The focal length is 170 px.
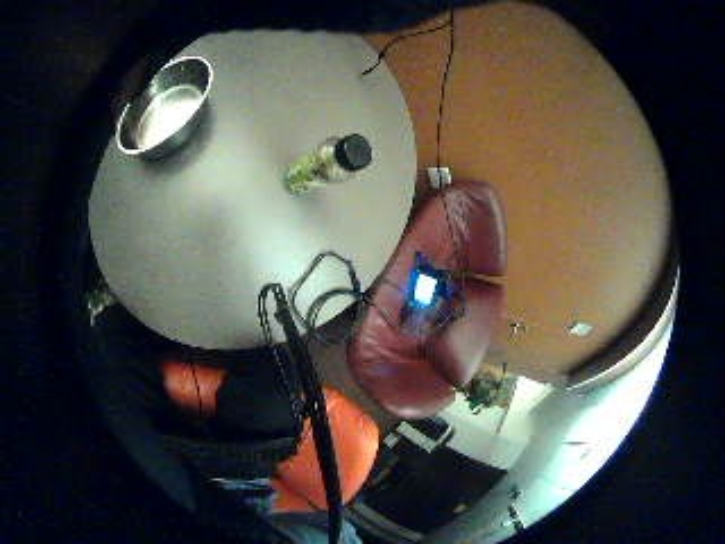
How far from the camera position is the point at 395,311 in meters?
0.522

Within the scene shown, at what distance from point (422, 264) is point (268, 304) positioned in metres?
0.480

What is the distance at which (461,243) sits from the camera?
2.421 ft

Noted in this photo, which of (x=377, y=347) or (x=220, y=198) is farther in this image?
(x=377, y=347)

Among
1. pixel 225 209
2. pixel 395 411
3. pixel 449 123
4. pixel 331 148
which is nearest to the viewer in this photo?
pixel 331 148

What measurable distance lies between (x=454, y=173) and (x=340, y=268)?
67.1 centimetres

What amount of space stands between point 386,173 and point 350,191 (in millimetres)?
141

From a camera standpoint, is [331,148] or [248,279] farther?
[248,279]

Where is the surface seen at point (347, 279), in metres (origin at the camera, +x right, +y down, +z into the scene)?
(-0.049, 0.044, 0.414)

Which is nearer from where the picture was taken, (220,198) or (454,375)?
(220,198)

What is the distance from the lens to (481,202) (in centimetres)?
59.5

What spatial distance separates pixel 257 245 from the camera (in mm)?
270

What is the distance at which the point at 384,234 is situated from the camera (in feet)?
1.541

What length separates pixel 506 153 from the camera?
0.441 m

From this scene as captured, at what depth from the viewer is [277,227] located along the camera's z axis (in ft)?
0.950

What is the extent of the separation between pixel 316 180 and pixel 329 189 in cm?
14.7

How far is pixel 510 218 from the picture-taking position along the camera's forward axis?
599 mm

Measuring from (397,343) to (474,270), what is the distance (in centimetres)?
60.6

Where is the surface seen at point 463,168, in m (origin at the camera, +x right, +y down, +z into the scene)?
(0.412, -0.404, 0.620)

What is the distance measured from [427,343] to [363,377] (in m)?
0.353

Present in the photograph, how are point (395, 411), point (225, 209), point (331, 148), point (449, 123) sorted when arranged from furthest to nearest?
point (449, 123) > point (395, 411) > point (225, 209) > point (331, 148)

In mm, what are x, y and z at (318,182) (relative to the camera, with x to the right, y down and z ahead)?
(-66, -107, 211)

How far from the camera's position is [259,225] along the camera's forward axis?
268 millimetres
